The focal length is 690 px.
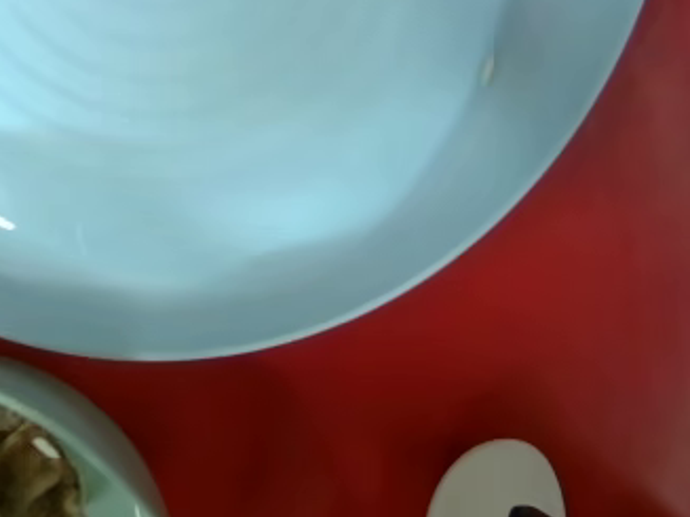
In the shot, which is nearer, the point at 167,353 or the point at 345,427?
the point at 167,353

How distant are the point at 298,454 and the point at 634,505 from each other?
0.274ft

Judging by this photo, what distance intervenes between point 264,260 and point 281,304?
0.01 meters

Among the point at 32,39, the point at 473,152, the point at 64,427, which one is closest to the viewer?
the point at 64,427

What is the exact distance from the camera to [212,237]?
0.475 ft

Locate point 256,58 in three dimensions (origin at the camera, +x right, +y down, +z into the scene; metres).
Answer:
(-0.019, -0.042, 0.145)

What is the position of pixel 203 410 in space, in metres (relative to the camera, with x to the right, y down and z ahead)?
(-0.033, 0.035, 0.155)

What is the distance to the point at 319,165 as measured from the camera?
15.0cm

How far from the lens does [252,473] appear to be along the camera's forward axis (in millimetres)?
160

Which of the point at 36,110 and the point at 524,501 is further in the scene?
the point at 524,501

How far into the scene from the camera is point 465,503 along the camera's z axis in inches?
6.23

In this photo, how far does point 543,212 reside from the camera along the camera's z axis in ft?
0.53

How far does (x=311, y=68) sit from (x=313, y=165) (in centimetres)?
2.0

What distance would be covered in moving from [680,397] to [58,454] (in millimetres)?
143

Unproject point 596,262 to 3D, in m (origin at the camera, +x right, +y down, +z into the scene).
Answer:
(0.055, 0.001, 0.166)

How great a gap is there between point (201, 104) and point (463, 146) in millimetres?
57

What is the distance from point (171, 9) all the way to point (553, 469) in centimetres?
13.7

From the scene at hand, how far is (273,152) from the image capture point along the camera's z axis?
5.82 inches

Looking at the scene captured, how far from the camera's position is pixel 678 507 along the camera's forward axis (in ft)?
0.59

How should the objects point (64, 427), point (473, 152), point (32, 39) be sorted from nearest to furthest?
point (64, 427), point (32, 39), point (473, 152)

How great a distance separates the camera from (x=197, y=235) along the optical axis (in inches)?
5.68

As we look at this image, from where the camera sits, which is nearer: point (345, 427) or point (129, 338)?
point (129, 338)

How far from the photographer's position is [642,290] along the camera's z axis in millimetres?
169
